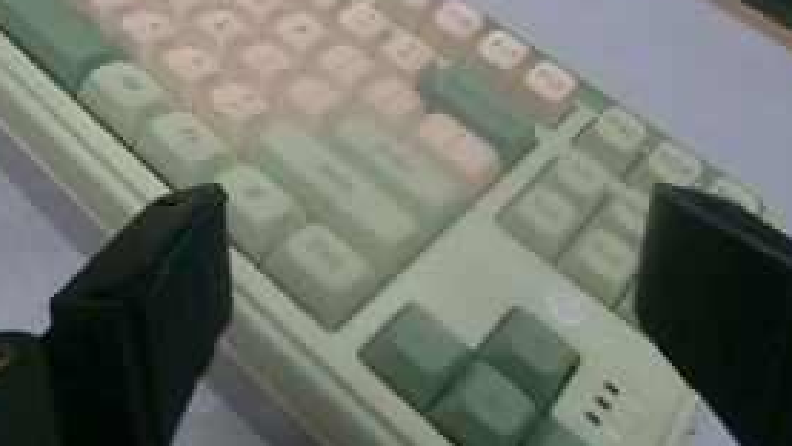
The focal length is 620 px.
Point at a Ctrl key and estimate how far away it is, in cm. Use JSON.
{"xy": [321, 270], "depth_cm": 13.9}
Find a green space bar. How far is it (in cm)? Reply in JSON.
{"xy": [58, 41], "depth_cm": 16.5}
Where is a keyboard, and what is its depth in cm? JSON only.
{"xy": [190, 35], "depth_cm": 18.5}
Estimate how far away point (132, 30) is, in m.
0.17
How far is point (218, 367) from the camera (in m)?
0.15
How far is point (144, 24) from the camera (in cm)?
17.7
